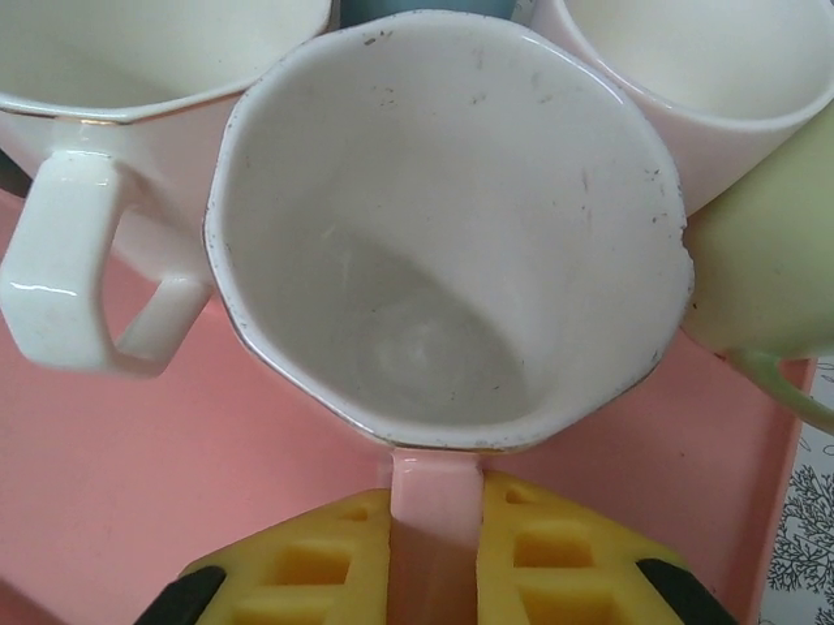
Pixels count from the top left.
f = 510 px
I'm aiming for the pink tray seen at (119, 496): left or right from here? Hmm, left.
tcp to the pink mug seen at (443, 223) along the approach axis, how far 5.8cm in the pointing direction.
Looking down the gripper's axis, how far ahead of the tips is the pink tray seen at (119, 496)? Estimated 5.1cm.
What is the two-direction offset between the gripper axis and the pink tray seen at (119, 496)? It's 9.6cm to the left and 4.9cm down in the gripper's frame.
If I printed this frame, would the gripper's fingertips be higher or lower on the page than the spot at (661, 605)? The gripper's fingertips are higher in the frame.
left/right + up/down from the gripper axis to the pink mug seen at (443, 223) In the gripper's own frame, pointing the fingers straight at the pink mug seen at (443, 223) calls for a shift of 0.5cm to the right and 3.7cm up.
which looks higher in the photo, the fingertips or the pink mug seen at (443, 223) The pink mug seen at (443, 223) is higher in the photo.
